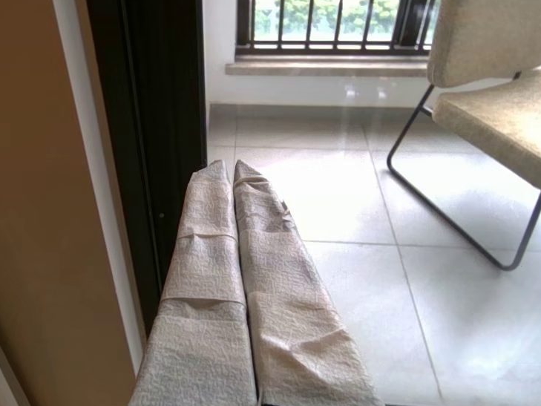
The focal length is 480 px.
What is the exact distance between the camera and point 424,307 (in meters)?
1.544

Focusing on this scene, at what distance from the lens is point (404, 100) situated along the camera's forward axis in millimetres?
2224

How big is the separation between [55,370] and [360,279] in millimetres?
1028

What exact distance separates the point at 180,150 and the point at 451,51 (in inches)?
50.51

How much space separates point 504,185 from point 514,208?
3.89 inches

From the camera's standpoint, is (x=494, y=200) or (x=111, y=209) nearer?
(x=111, y=209)

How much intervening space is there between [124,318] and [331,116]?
168.9cm

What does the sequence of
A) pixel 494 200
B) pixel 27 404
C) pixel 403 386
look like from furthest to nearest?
pixel 494 200 → pixel 403 386 → pixel 27 404

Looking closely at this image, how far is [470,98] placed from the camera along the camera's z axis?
5.740ft

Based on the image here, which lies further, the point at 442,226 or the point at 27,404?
the point at 442,226

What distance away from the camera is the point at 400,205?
1.872m

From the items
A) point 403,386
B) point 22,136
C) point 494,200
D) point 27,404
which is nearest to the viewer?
point 22,136

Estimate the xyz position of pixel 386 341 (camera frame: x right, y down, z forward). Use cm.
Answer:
(32.2, 39.9, 143.7)

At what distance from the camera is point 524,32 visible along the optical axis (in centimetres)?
179.9

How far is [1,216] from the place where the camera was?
57.9 cm

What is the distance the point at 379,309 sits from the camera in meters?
1.521

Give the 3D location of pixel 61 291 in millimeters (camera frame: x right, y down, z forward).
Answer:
(-310, 133, 677)

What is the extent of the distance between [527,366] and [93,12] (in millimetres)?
1438

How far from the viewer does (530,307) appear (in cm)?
148.8

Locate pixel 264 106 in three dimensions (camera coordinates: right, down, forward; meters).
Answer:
(-0.032, -0.427, 2.208)

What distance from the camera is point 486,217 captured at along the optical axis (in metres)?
1.841

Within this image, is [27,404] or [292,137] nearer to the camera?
[27,404]

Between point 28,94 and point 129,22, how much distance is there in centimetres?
15.4
